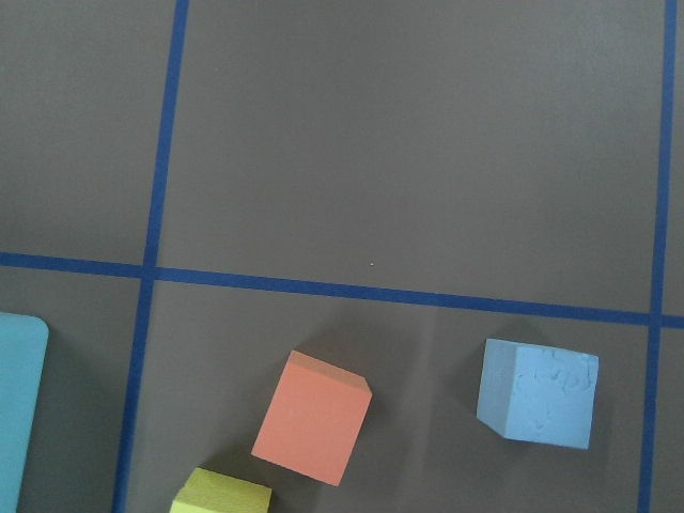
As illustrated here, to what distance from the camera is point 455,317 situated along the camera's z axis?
389mm

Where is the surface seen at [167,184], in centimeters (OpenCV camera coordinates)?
(-13.4, -5.7, 38.1)

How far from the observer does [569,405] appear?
1.079 ft

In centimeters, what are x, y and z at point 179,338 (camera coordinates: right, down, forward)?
(-12.3, 6.0, 37.5)

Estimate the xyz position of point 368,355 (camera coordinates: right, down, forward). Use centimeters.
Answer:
(2.0, 7.5, 38.3)

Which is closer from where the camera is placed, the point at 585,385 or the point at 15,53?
the point at 585,385

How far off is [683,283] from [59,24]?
0.53 metres

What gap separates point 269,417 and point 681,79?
0.42 m

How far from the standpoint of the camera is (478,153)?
0.40m

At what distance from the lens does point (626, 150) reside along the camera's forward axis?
1.315ft

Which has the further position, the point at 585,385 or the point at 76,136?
the point at 76,136

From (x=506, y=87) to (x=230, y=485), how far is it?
0.37 metres

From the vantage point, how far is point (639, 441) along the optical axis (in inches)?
15.40

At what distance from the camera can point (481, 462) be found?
382 mm

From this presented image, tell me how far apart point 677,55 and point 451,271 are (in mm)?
261

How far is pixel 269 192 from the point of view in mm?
385

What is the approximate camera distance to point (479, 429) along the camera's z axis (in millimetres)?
384

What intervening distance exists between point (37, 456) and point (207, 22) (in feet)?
1.16

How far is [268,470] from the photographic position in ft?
1.22

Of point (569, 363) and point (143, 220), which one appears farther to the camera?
point (143, 220)

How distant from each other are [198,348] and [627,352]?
33.8cm
